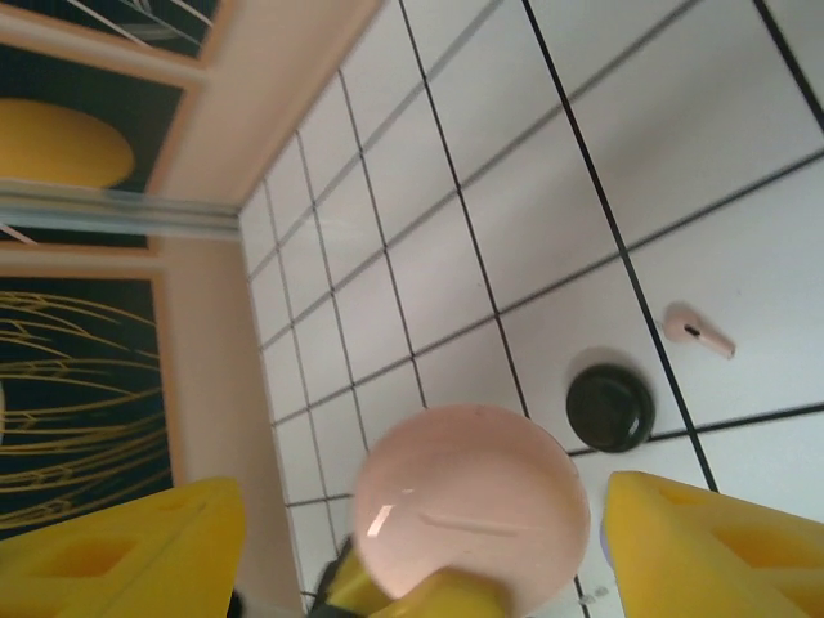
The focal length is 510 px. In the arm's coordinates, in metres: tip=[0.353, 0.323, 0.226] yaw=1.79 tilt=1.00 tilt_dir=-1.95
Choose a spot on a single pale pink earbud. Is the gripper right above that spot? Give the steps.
Single pale pink earbud: pixel (697, 330)
Going straight down, the gripper lands at: (440, 497)
Gap right in the picture ≈ -0.038 m, after correcting for the viewing angle (in raw pixels, the point is right of the landing spot)
Gap up in the picture ≈ 0.029 m
Picture right, in the arm's axes = (cos(yaw), sin(yaw)) = (cos(1.79), sin(1.79)) = (-0.217, 0.976)
Picture up, in the arm's axes = (-sin(yaw), cos(yaw)) = (-0.976, -0.217)
Move = gap right × picture right + gap up × picture up = -0.038 × (-0.217, 0.976) + 0.029 × (-0.976, -0.217) = (-0.020, -0.043) m
Target = tip + move = (0.353, 0.323) + (-0.020, -0.043) = (0.333, 0.280) m
Length of the move = √((-0.020)² + (-0.043)²) = 0.047 m
Lined up (within 0.02 m)? 0.047 ≥ 0.02, so no
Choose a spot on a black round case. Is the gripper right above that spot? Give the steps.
Black round case: pixel (610, 407)
Going straight down, the gripper lands at: (440, 497)
Gap right in the picture ≈ -0.080 m, after correcting for the viewing angle (in raw pixels, the point is right of the landing spot)
Gap up in the picture ≈ -0.012 m, after correcting for the viewing angle (in raw pixels, the point is above the landing spot)
Picture right, in the arm's axes = (cos(yaw), sin(yaw)) = (cos(1.79), sin(1.79)) = (-0.217, 0.976)
Picture up, in the arm's axes = (-sin(yaw), cos(yaw)) = (-0.976, -0.217)
Move = gap right × picture right + gap up × picture up = -0.080 × (-0.217, 0.976) + (-0.012) × (-0.976, -0.217) = (0.029, -0.075) m
Target = tip + move = (0.353, 0.323) + (0.029, -0.075) = (0.382, 0.248) m
Length of the move = √(0.029² + (-0.075)²) = 0.080 m
Lined up (within 0.02 m)? 0.080 ≥ 0.02, so no
